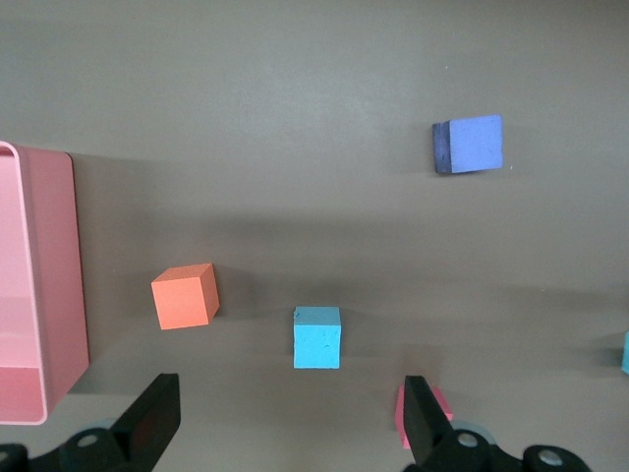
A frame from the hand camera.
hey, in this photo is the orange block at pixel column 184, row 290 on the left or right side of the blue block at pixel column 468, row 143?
left
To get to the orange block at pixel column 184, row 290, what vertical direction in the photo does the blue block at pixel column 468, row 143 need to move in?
down
